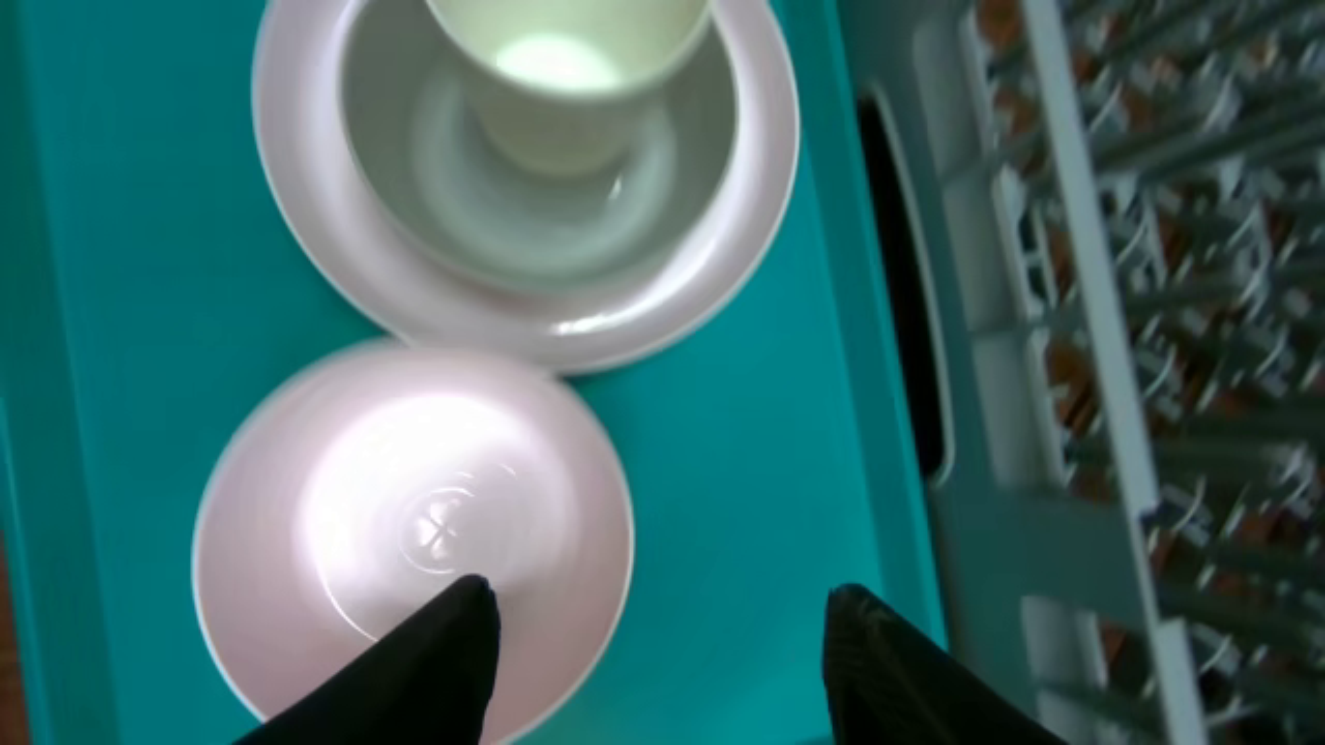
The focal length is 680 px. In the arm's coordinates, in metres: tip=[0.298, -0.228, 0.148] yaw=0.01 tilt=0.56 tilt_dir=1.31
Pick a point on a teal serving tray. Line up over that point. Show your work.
Teal serving tray: at (172, 309)
Going straight down, the gripper lands at: (599, 513)
Gap right in the picture ≈ -0.143 m
Gap up in the picture ≈ 0.064 m
Picture right, in the arm's axes = (cos(yaw), sin(yaw)) = (cos(0.01), sin(0.01)) = (1.000, 0.010)
Picture up, in the arm's axes = (-sin(yaw), cos(yaw)) = (-0.010, 1.000)
Move = gap right × picture right + gap up × picture up = -0.143 × (1.000, 0.010) + 0.064 × (-0.010, 1.000) = (-0.144, 0.063) m
Target = tip + move = (0.298, -0.228) + (-0.144, 0.063) = (0.154, -0.165) m
Length of the move = √((-0.144)² + 0.063²) = 0.157 m
Lined up before the move (within 0.02 m)? 0.157 ≥ 0.02, so no
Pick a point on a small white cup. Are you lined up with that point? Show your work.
Small white cup: at (572, 63)
Going straight down, the gripper lands at: (599, 513)
Gap right in the picture ≈ -0.010 m
Gap up in the picture ≈ 0.159 m
Picture right, in the arm's axes = (cos(yaw), sin(yaw)) = (cos(0.01), sin(0.01)) = (1.000, 0.010)
Picture up, in the arm's axes = (-sin(yaw), cos(yaw)) = (-0.010, 1.000)
Move = gap right × picture right + gap up × picture up = -0.010 × (1.000, 0.010) + 0.159 × (-0.010, 1.000) = (-0.012, 0.159) m
Target = tip + move = (0.298, -0.228) + (-0.012, 0.159) = (0.286, -0.069) m
Length of the move = √((-0.012)² + 0.159²) = 0.159 m
Lined up (within 0.02 m)? 0.159 ≥ 0.02, so no
